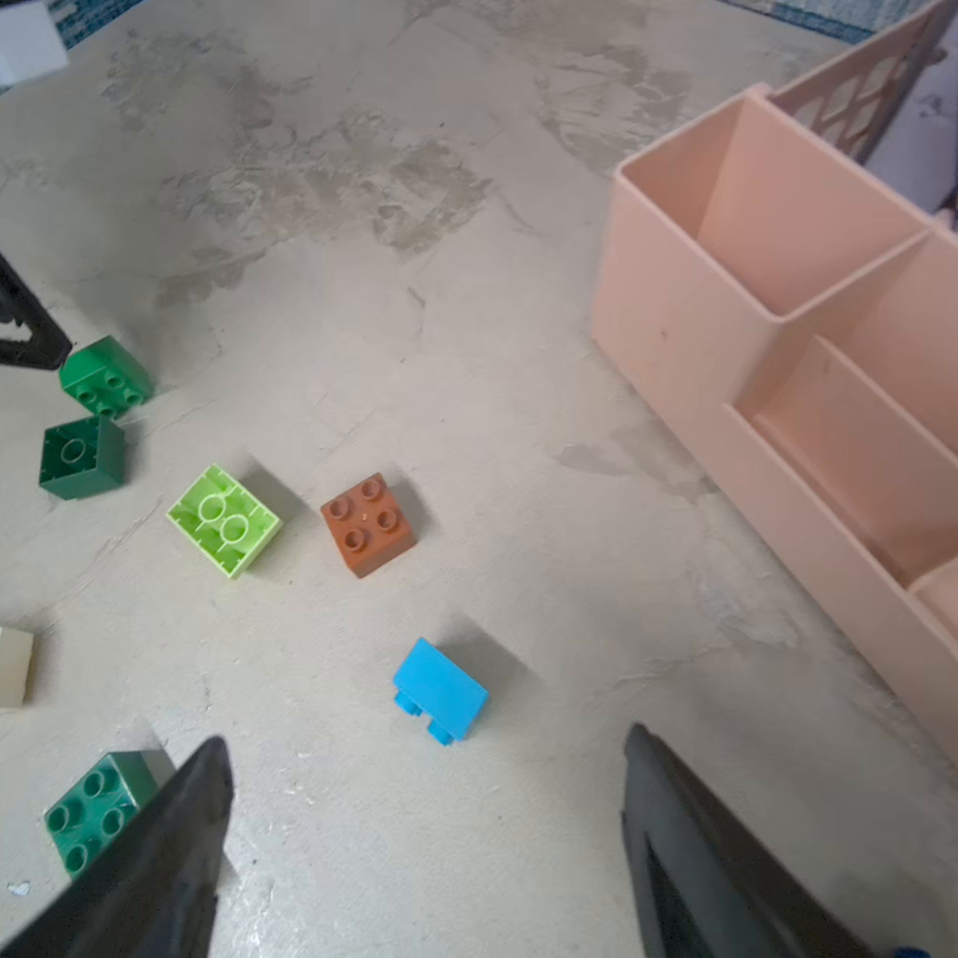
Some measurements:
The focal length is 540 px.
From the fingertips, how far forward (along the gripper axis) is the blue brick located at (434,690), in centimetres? 8.0 centimetres.
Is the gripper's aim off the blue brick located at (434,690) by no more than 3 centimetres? Nope.
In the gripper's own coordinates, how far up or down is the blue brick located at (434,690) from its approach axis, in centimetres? Down by 6.5 centimetres.
